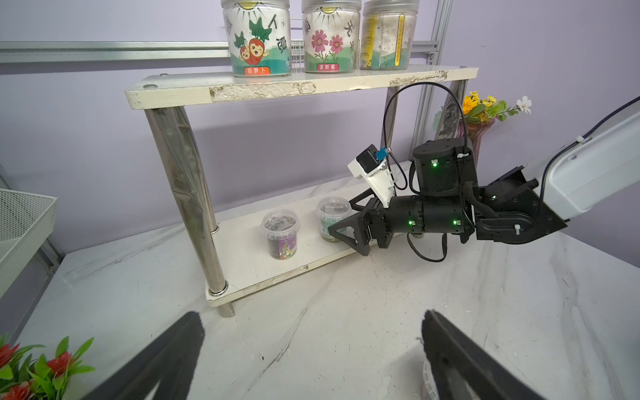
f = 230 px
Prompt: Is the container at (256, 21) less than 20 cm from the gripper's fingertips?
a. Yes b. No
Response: b. No

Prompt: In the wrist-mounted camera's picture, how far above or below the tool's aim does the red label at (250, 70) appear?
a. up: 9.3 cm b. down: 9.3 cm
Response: a. up: 9.3 cm

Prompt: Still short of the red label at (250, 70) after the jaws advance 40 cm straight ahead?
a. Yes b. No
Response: b. No

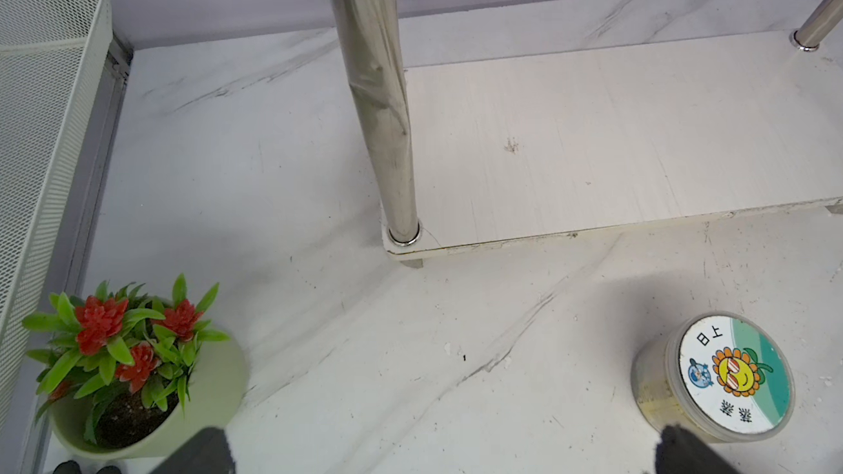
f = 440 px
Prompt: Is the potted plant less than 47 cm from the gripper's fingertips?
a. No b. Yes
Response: b. Yes

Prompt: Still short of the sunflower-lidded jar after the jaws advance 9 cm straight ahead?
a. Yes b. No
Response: a. Yes

